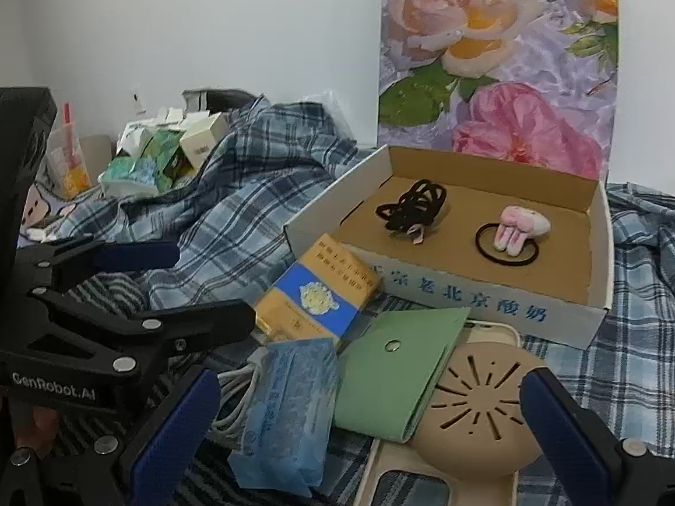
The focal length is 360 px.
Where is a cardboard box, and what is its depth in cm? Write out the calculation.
Position in the image: (324, 290)
Edge pixels: (283, 275), (348, 326)
Apparent size = sqrt((348 - 283)**2 + (326 - 275)**2) = 83 px
Actual size ~ 5.1 cm
Distance from the camera = focal length * actual size / apparent size = 360 * 5.1 / 83 = 22.1 cm
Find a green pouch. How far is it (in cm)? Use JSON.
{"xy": [392, 366], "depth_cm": 18.2}
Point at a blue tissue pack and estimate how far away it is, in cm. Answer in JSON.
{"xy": [285, 435], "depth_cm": 13.6}
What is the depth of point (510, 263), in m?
0.270
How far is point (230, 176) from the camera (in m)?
0.430
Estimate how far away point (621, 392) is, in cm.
16.7
